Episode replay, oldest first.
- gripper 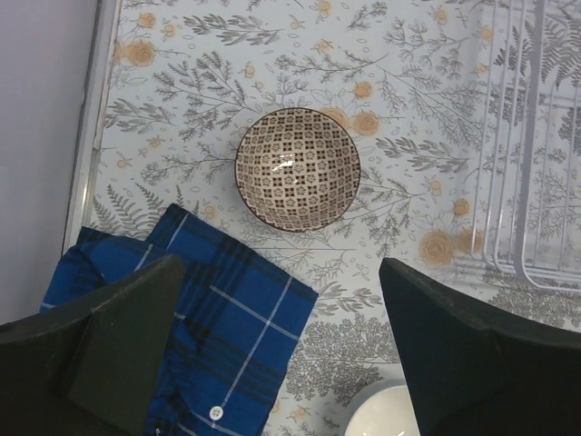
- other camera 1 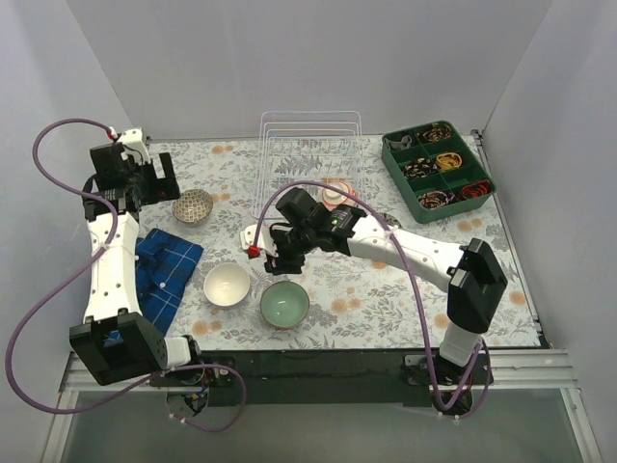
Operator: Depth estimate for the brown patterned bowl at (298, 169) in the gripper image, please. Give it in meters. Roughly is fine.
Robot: ~0.38 m
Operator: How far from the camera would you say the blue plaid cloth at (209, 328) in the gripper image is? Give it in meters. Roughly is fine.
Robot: ~0.34 m
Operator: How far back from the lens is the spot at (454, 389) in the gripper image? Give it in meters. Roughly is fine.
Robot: ~0.09 m
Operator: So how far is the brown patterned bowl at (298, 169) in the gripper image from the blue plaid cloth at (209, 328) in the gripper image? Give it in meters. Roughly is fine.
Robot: ~0.19 m
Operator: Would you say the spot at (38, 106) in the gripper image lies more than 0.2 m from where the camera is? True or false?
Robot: true
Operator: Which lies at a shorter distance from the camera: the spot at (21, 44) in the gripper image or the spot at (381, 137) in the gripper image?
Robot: the spot at (21, 44) in the gripper image
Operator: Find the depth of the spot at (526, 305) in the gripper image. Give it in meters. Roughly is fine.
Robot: ~0.40 m
